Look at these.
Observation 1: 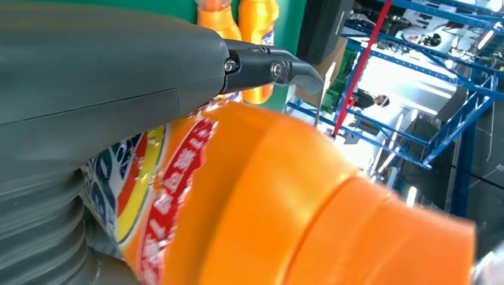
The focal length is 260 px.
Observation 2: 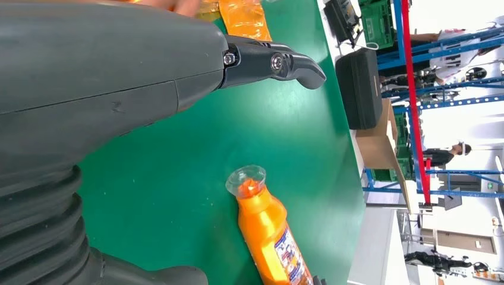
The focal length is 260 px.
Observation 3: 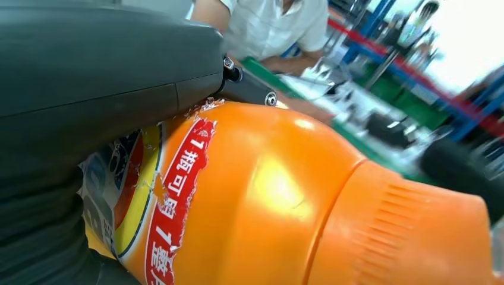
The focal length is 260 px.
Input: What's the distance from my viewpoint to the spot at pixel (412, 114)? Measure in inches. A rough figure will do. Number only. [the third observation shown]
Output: 64
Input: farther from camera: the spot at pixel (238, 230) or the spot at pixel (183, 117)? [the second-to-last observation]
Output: spot at pixel (238, 230)
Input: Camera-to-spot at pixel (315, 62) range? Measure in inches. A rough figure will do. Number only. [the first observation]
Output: 30
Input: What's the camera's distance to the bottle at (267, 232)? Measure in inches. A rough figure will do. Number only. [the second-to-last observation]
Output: 15
